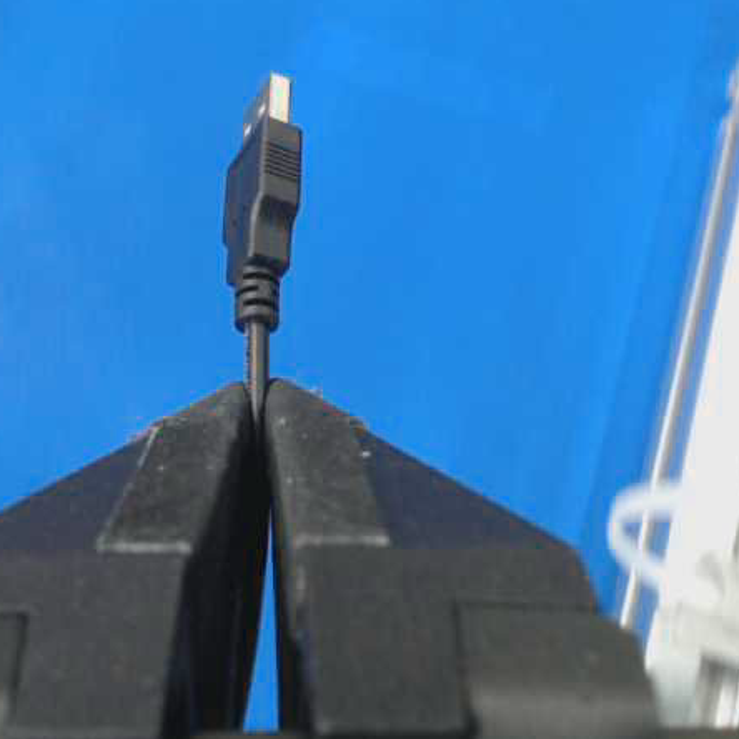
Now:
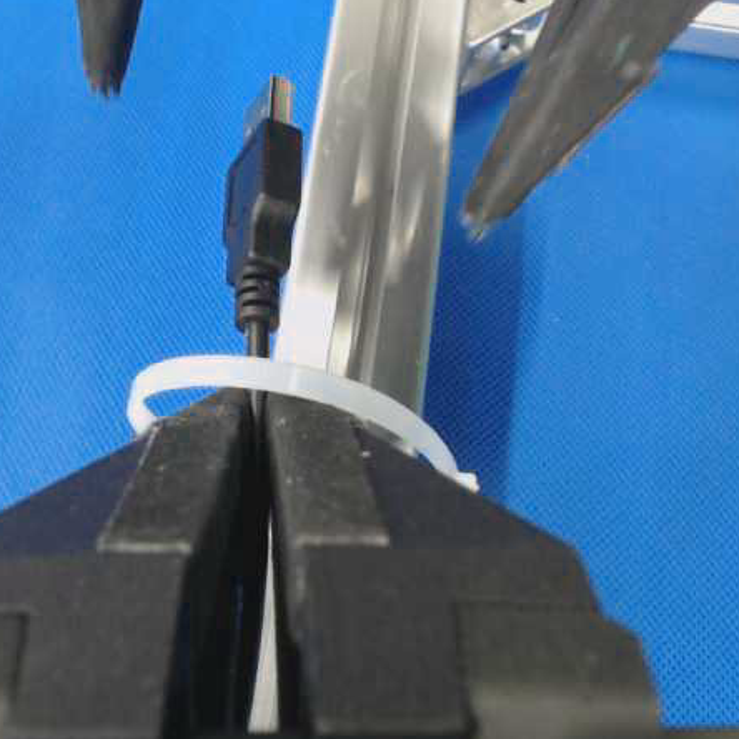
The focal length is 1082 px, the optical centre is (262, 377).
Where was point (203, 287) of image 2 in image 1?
[578, 395]
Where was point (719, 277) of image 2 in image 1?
out of view
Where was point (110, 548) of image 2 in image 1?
on the gripper
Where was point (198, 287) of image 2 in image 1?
[574, 395]
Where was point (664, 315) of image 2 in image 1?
out of view
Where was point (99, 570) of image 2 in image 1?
on the gripper
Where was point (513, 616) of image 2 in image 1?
on the gripper
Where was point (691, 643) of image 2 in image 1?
out of view
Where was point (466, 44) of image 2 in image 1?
out of view
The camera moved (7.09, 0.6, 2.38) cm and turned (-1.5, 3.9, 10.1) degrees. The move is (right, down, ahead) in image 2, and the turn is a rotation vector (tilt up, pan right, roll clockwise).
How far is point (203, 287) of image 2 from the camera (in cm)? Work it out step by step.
Same point in image 1: (578, 395)
Lens distortion: small
Without the rotation = (578, 395) rotated by (1.5, -3.9, -10.1) degrees = (496, 318)
Disparity in x = 496 − 203 = 293 px
Pixels from centre = 496 − 262 = 234 px
Depth = (focal length × move right − pixels from centre × move ahead) / disparity = (1082 × 7.09 − 234 × 2.38) / 293 = (7671.38 − 556.92) / 293 = 7114.46 / 293 = 24.3 cm
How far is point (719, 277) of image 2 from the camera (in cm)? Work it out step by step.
Same point in image 1: out of view, so can't triangulate
Estimated depth ≈ 24.8 cm
